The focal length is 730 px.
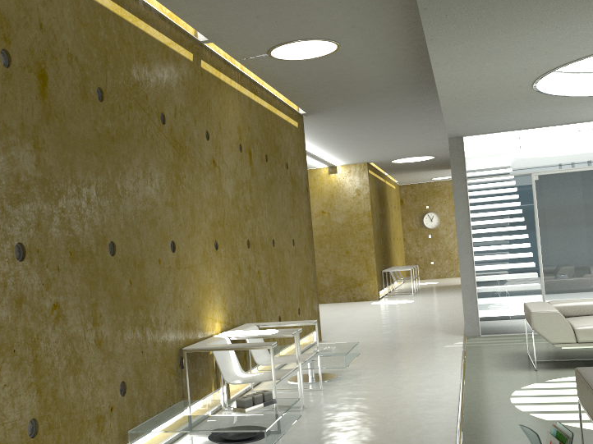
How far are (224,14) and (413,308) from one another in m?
9.90

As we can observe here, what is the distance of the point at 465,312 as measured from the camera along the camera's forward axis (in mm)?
9976

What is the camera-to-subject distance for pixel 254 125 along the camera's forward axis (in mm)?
8157

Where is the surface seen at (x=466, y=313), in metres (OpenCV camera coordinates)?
(2.29, 1.24, 9.97)

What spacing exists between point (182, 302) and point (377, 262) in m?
12.4

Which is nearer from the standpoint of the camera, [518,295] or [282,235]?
[282,235]

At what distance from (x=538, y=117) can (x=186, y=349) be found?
18.3ft

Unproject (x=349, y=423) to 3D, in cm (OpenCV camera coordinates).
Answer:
(40, 153, 552)

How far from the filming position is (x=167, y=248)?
18.0ft

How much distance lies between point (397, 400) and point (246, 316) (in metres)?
1.80

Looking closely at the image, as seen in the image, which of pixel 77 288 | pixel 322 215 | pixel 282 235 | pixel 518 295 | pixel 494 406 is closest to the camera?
pixel 77 288

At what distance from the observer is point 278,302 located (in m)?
8.46

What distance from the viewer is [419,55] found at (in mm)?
7857

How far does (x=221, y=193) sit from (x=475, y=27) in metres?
2.89

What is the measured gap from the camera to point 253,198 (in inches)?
309

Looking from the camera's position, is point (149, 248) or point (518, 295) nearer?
point (149, 248)

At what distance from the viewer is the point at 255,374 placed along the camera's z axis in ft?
19.4

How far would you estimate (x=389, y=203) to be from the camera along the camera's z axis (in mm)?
21774

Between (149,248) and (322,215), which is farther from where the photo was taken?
(322,215)

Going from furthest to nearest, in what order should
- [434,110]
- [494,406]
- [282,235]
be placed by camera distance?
[434,110]
[282,235]
[494,406]

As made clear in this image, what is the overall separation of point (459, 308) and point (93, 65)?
1072 cm

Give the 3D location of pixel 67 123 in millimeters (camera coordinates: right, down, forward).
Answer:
(-1345, -580, 4222)

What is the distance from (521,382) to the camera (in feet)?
21.8
